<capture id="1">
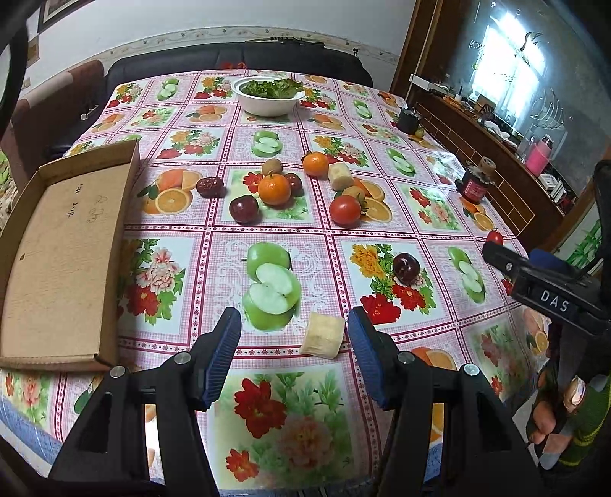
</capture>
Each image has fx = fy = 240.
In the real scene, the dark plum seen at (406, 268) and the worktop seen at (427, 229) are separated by 11.3 centimetres, point to point.
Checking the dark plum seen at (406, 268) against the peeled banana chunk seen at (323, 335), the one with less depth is the peeled banana chunk.
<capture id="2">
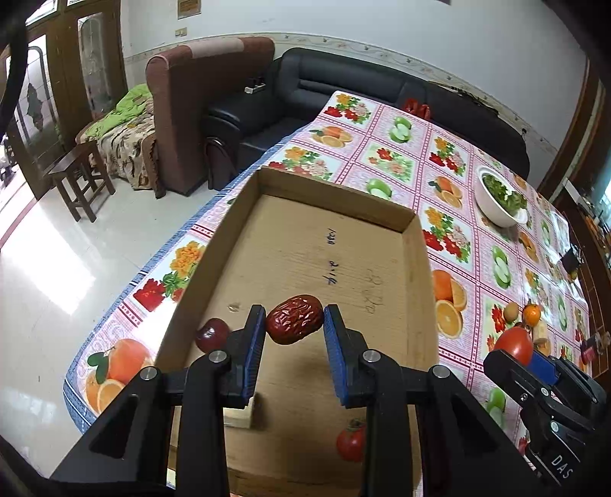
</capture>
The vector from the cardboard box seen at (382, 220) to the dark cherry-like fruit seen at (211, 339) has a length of 23.3 centimetres.
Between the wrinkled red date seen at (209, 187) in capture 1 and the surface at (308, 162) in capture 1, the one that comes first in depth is the wrinkled red date seen at (209, 187) in capture 1.
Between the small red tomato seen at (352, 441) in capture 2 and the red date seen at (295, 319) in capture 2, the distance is 10.6 centimetres.
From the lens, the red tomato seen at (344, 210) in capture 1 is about 23.9 centimetres away.
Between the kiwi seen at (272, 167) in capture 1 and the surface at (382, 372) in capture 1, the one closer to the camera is the surface at (382, 372) in capture 1.
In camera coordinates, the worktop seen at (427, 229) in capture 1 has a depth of 28.0 centimetres.
